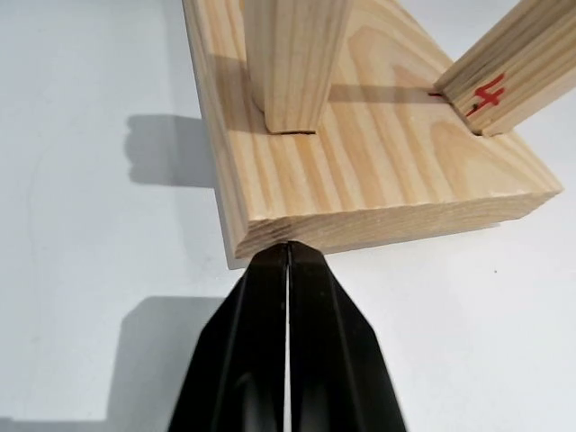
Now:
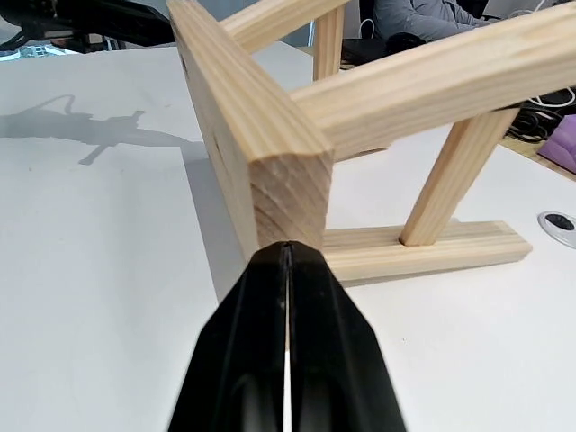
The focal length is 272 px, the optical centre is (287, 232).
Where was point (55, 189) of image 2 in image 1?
out of view
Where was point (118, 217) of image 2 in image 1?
[129, 30]
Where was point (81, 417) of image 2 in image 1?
[42, 266]
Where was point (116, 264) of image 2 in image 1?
[118, 86]
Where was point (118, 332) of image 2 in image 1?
[110, 172]
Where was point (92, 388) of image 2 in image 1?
[63, 233]
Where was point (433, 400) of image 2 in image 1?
[520, 360]
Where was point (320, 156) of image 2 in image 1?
moved
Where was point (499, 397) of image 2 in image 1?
out of view
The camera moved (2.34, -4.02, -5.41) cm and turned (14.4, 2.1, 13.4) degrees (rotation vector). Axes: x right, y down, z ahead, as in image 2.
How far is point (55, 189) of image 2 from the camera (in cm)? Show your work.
Same point in image 1: out of view, so can't triangulate
Depth ≈ 25.7 cm
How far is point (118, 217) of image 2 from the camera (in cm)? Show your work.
Same point in image 1: (129, 30)
Lens distortion: small
Without the rotation = (129, 30) rotated by (-14.4, -2.1, -13.4) degrees = (104, 154)
Disparity in y = 154 - 217 = -63 px
Pixels from centre = 154 - 232 = -78 px
Depth = (focal length · move down - pixels from centre · move ahead) / disparity = (272 · (-4.02) - (-78) · (-5.41)) / (-63) = (-1093.44 - 421.98) / (-63) = -1515.42 / (-63) = 24.1 cm
